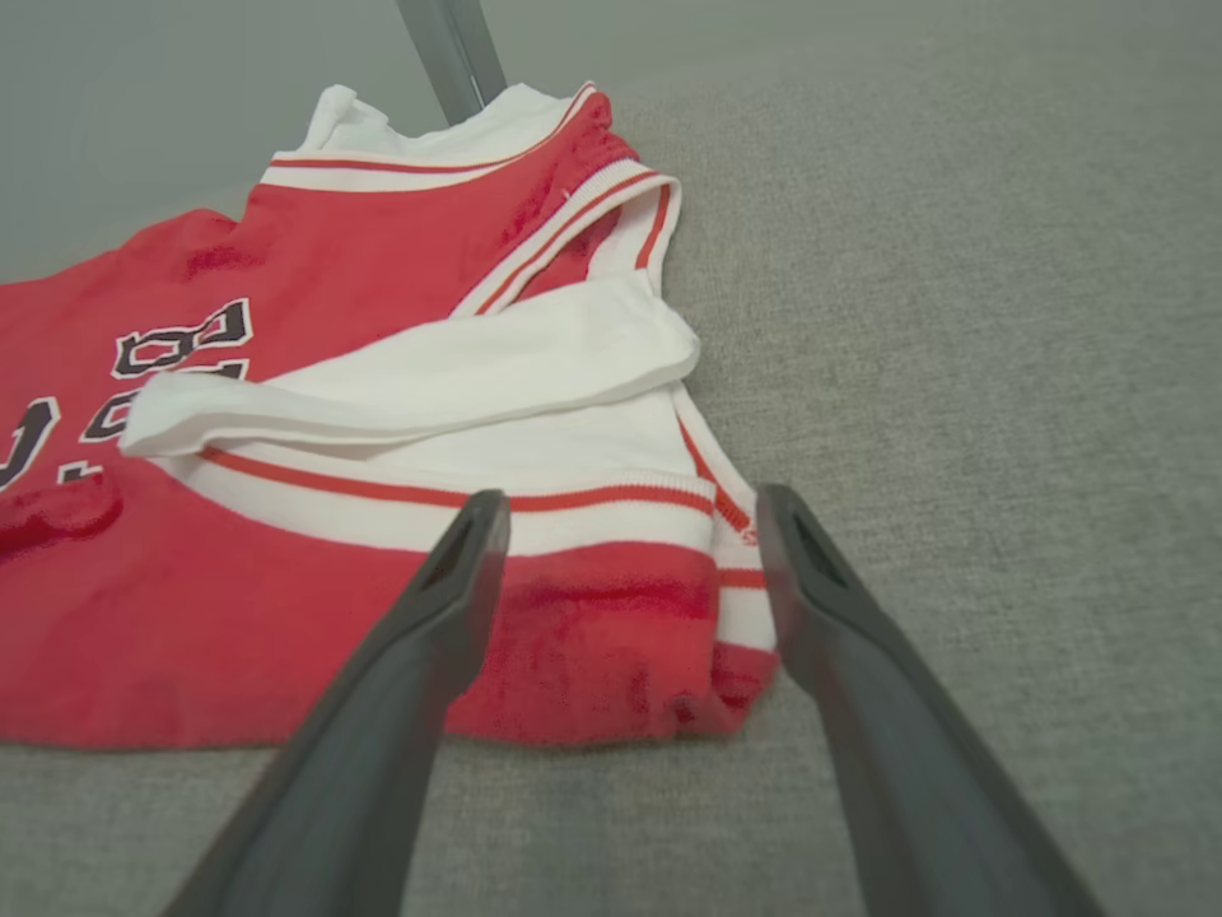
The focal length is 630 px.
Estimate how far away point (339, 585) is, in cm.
13.6
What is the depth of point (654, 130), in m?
0.262
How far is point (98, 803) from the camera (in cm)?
12.8
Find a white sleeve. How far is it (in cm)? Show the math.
Position in the image: (586, 345)
Edges: (120, 445), (685, 323)
Size in the image = √((685 − 120)² + (445 − 323)²) = 578 px
Real size ≈ 13.3 cm
Distance from the camera = focal length × real size ÷ size in the image = 630 × 13.3 ÷ 578 = 14.5 cm
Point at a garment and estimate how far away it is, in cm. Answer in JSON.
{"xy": [65, 594], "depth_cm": 16.0}
